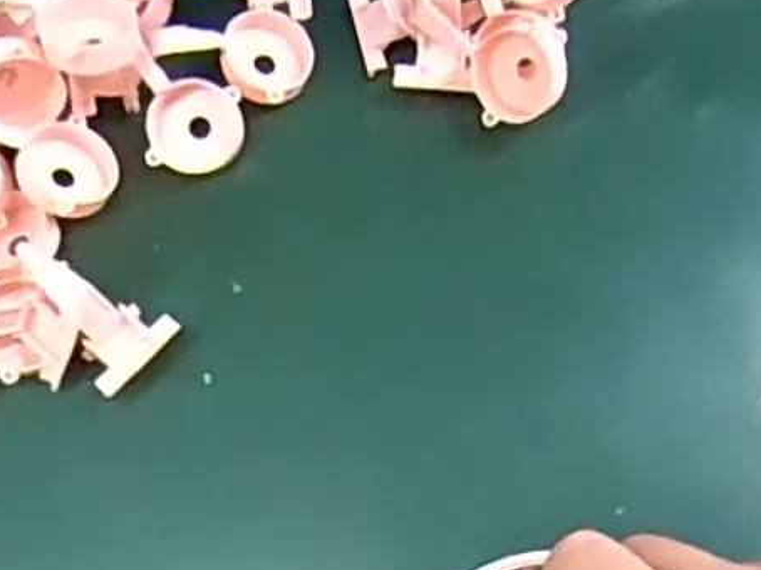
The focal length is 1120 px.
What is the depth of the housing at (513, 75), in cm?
35.1
